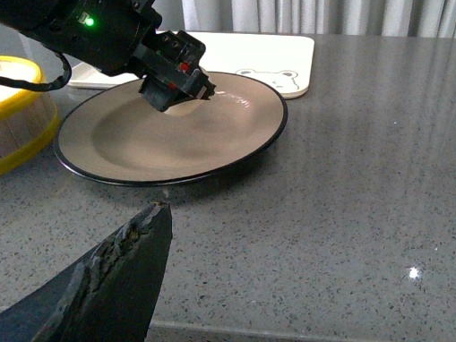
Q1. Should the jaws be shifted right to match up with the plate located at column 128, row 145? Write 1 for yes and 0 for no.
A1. 0

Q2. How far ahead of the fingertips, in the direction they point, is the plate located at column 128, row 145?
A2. 229 mm.

